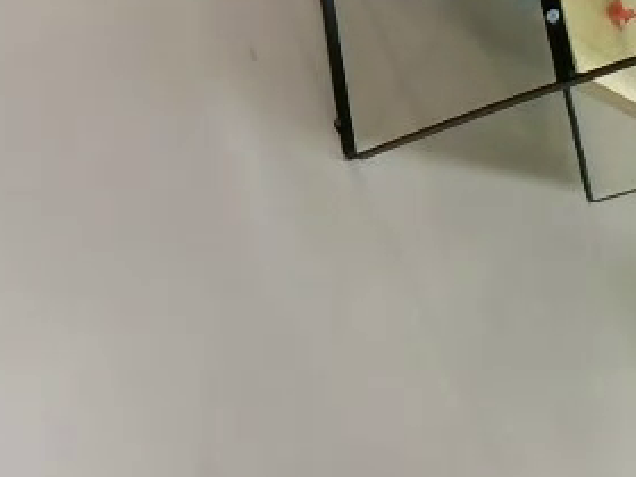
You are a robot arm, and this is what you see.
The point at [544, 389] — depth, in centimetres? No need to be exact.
65 cm

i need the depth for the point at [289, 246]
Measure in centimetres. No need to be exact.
46 cm

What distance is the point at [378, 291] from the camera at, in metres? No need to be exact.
0.51 m

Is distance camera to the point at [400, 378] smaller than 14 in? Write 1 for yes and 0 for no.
0

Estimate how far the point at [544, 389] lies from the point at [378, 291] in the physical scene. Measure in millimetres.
222 mm

